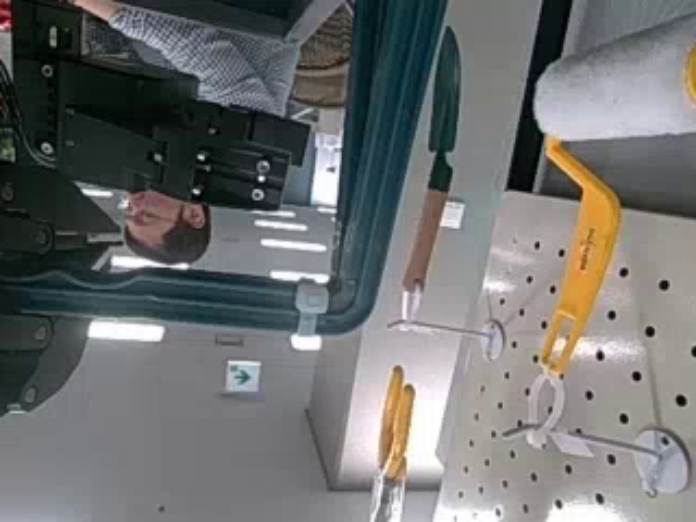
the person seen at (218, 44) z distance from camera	87.4 centimeters
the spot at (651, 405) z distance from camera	28.6 centimeters
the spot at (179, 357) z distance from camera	314.6 centimeters
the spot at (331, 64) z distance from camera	140.9 centimeters
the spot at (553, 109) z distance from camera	23.2 centimeters
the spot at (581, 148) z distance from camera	40.0 centimeters
